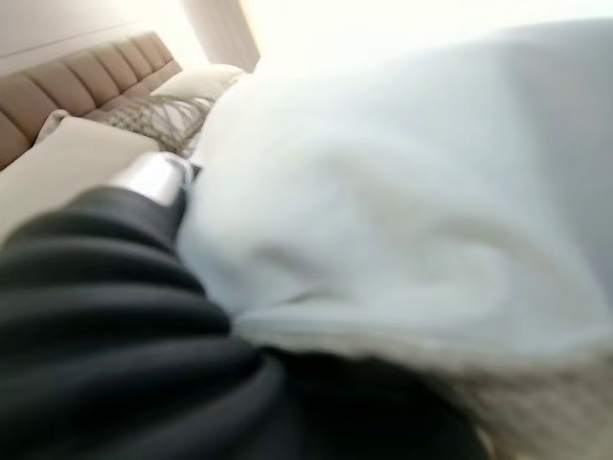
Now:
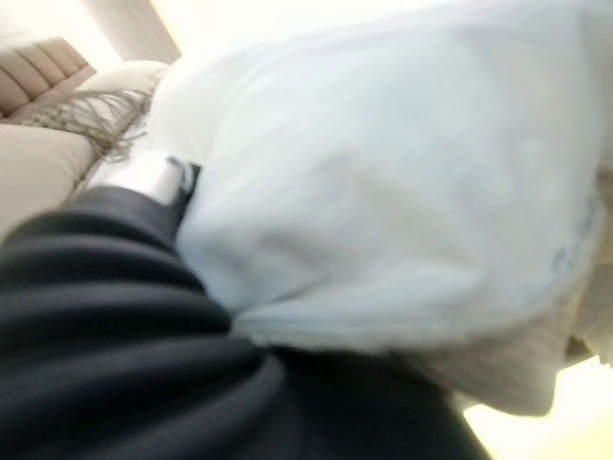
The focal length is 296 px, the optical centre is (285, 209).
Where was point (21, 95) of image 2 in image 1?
[113, 87]
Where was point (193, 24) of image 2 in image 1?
[274, 25]
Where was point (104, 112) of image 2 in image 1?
[176, 120]
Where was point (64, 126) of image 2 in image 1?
[142, 129]
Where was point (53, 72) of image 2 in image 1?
[142, 66]
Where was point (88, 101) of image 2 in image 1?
[165, 107]
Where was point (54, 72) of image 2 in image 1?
[143, 66]
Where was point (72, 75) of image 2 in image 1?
[159, 69]
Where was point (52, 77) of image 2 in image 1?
[141, 70]
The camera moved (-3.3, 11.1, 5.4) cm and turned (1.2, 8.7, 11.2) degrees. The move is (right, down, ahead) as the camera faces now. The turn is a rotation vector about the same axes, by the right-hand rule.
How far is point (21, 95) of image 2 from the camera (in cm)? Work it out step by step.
Same point in image 1: (113, 87)
Lens distortion: too large to triangulate
Depth by eye ~ 125.9 cm
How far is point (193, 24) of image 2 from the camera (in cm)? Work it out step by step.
Same point in image 1: (274, 25)
Lens distortion: too large to triangulate
Depth by eye ~ 283.7 cm
